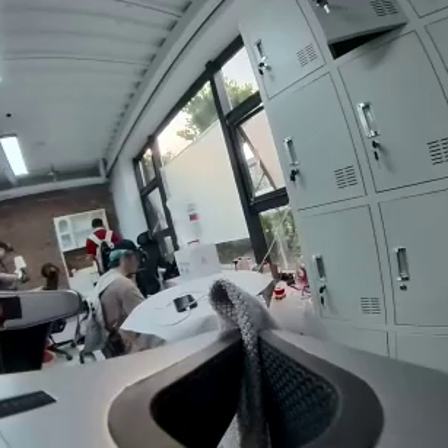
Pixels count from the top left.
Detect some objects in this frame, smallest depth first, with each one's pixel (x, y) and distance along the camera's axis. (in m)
gray metal locker: [317, 153], 0.737 m
gray metal locker: [343, 269], 0.748 m

